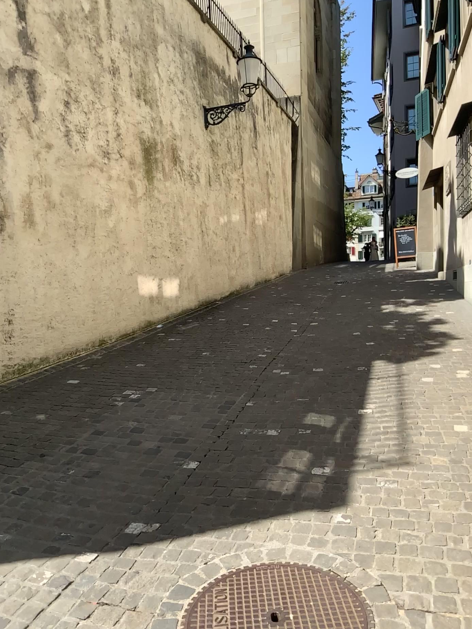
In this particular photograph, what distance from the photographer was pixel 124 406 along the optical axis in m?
4.80

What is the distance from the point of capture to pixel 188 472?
3.45 m

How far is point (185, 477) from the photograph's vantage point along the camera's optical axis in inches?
133

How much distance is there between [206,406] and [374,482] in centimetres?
195

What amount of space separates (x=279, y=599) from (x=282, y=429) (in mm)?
1888

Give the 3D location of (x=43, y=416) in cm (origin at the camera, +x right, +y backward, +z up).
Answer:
(-161, -454, -85)

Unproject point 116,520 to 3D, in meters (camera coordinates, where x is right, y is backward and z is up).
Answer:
(-0.63, -2.89, -1.09)

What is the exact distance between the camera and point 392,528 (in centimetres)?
261

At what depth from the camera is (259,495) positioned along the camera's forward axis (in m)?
3.07

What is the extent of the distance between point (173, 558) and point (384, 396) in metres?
2.57

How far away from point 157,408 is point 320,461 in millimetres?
1769

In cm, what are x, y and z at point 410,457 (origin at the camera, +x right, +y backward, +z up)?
(107, -335, -88)

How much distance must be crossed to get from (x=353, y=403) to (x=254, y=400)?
0.86 meters

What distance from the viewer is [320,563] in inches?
94.4

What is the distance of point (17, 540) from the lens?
273cm

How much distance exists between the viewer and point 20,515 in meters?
2.96

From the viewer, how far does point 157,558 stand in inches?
99.5

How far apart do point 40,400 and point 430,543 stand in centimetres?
369
